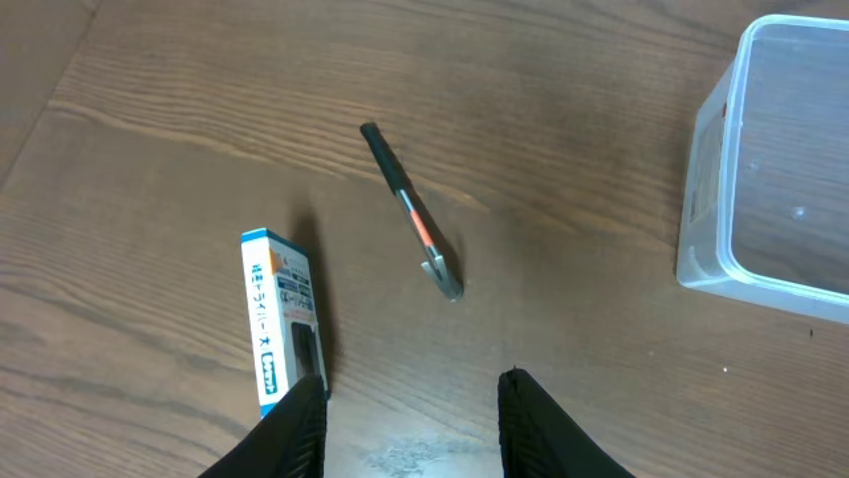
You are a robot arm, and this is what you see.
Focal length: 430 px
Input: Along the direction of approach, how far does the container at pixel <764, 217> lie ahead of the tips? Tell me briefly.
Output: Still 252 millimetres.
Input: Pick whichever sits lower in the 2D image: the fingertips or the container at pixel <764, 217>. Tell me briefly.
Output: The fingertips are lower in the 2D image.
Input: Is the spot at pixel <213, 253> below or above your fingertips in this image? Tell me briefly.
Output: In the image, the spot at pixel <213, 253> is above the fingertips.
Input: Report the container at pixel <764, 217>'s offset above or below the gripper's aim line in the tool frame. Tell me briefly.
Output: Move 65 millimetres down.
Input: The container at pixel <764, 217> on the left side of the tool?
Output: no
